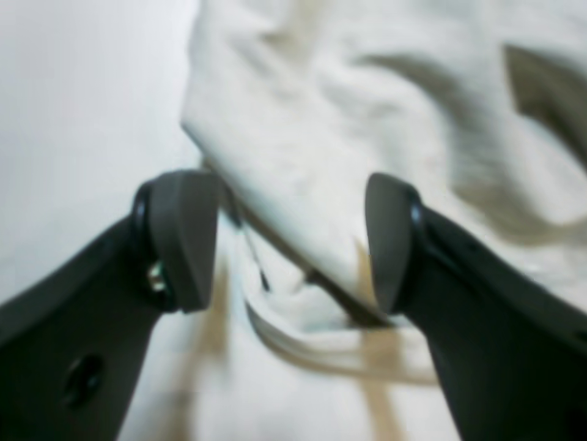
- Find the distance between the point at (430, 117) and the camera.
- 16.9 cm
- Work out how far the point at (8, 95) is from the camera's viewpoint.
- 13.5 cm
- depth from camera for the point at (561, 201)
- 16.5 cm
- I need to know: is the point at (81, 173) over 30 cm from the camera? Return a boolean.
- False
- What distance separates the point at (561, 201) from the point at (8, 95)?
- 25.4 cm
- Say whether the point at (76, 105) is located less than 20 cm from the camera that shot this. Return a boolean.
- True
